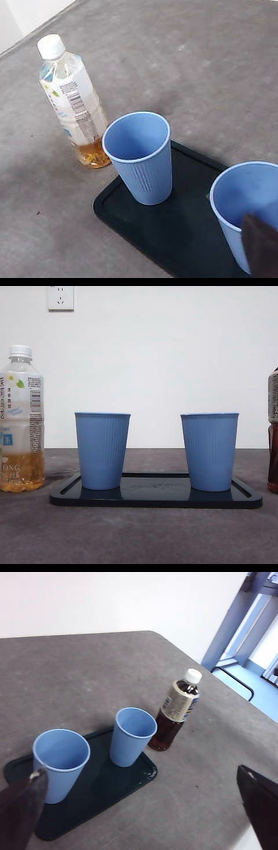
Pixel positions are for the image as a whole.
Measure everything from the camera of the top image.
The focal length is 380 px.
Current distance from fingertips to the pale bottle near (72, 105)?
37.3 cm
